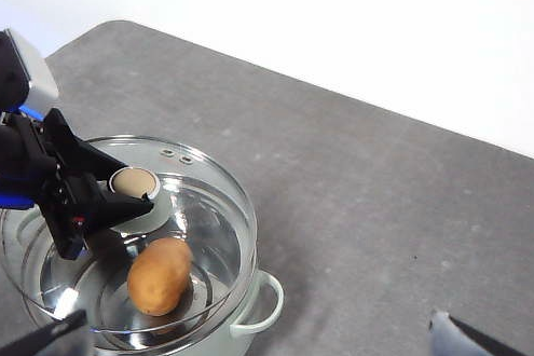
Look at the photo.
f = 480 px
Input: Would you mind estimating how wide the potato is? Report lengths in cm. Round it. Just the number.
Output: 7
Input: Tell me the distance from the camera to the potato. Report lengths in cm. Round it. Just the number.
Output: 52
